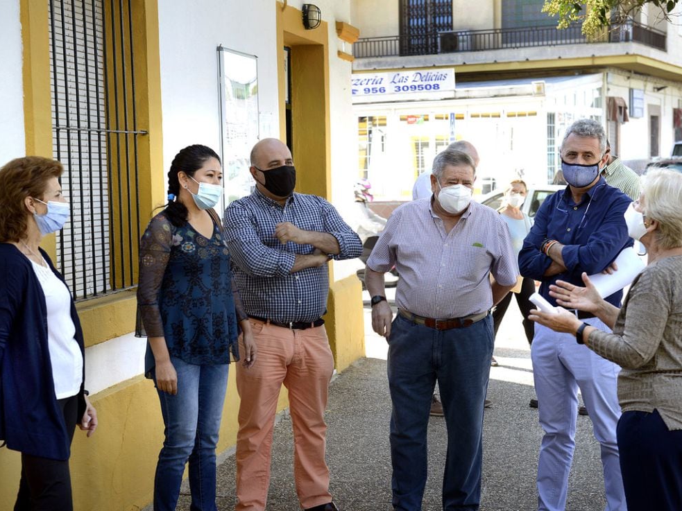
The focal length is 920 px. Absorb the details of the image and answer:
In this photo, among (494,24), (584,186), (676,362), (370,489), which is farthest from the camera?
(494,24)

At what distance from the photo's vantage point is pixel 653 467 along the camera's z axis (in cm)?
321

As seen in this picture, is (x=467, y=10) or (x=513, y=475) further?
(x=467, y=10)

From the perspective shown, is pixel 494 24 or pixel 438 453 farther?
pixel 494 24

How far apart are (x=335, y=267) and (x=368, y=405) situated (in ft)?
4.90

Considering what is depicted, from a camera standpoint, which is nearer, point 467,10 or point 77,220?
point 77,220

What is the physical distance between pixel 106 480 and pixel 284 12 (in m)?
4.13

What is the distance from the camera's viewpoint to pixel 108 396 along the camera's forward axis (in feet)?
16.0

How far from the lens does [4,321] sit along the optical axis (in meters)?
3.43

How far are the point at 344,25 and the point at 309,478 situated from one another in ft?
16.4

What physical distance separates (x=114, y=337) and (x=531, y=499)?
99.5 inches

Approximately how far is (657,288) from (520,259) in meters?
1.45

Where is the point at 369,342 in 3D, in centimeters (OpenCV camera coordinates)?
(32, 97, 1022)

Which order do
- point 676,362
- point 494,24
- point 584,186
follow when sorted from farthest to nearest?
point 494,24 → point 584,186 → point 676,362

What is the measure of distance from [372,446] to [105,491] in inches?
81.7

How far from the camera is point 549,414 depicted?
4560 millimetres

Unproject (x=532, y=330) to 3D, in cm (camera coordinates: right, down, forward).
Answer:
(155, 61, 743)

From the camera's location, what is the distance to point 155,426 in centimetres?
538

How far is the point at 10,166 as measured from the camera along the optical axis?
359 cm

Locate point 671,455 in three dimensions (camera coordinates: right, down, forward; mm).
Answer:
(1154, 700, 3197)

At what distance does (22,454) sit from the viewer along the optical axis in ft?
11.8

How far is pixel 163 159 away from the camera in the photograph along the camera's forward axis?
557 cm

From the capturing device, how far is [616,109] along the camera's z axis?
93.5 ft
